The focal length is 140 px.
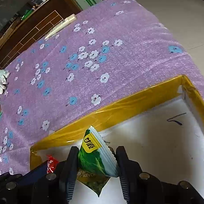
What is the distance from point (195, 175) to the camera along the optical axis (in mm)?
101

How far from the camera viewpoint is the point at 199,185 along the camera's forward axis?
0.306 ft

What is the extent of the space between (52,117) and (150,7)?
6.838ft

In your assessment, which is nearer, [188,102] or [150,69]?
[188,102]

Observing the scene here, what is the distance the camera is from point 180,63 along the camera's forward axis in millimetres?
172

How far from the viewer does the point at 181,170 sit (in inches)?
4.40

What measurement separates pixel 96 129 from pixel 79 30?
0.311 meters

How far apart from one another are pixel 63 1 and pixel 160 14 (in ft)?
4.092

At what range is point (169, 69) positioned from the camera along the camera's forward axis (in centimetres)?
17.5

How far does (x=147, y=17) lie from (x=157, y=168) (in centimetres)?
30.4

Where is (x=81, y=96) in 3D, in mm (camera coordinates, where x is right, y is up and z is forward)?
(-35, 10, 240)

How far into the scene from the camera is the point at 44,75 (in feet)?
1.133

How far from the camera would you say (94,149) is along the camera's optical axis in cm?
10.8

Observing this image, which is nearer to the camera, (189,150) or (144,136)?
(189,150)

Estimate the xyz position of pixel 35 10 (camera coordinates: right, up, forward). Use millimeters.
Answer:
(-511, 741, 803)

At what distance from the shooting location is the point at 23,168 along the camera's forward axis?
232 mm

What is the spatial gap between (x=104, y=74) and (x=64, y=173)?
0.182 metres

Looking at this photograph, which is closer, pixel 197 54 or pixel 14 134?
pixel 14 134

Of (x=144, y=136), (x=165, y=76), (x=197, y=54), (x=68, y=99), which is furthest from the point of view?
(x=197, y=54)

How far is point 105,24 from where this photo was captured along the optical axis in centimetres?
31.2

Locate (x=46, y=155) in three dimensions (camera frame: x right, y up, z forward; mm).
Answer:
(-89, -85, 194)

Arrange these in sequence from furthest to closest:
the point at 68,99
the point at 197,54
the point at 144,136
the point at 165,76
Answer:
the point at 197,54 → the point at 68,99 → the point at 165,76 → the point at 144,136

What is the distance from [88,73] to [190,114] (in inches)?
7.36
